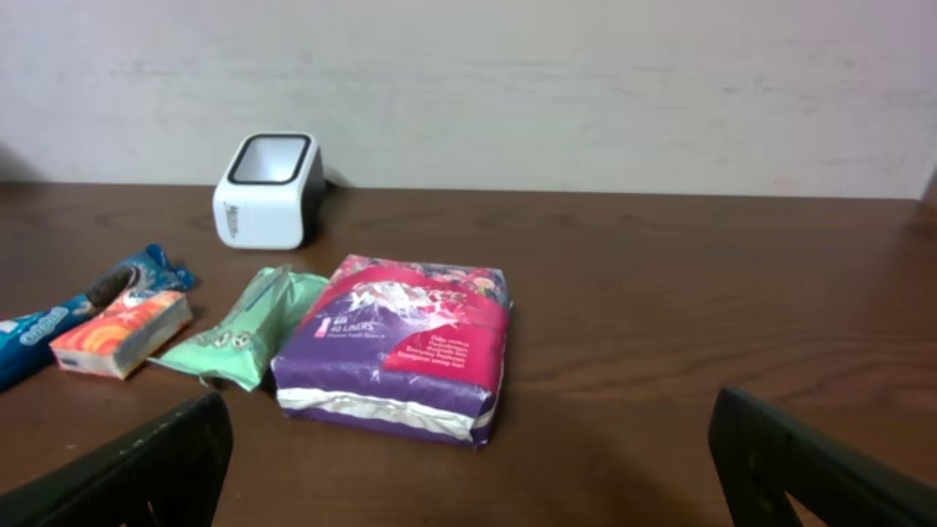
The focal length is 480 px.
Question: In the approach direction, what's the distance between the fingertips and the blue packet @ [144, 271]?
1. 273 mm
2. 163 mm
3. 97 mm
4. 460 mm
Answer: 1.

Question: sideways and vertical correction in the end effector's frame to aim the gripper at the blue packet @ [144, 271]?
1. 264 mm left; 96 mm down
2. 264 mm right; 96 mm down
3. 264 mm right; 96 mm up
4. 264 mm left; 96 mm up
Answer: 1.

